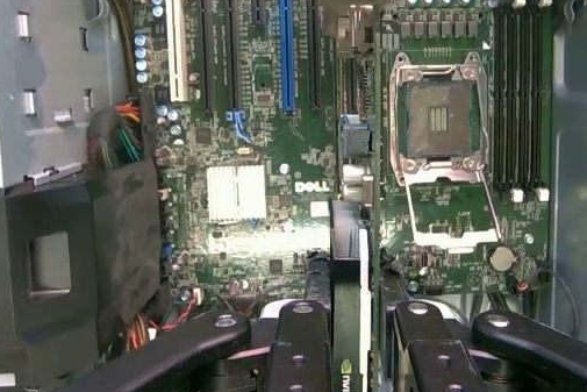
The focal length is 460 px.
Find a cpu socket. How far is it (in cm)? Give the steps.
Location: (437, 100)
Edge pixels: (437, 64), (439, 177)
Apparent size = sqrt((439 - 437)^2 + (177 - 64)^2) = 113 px
Real size ≈ 8.7 cm
Depth = focal length * real size / apparent size = 460 * 8.7 / 113 = 35.4 cm
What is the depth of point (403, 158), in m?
0.355
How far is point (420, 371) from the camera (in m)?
0.078
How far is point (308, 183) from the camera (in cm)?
35.7
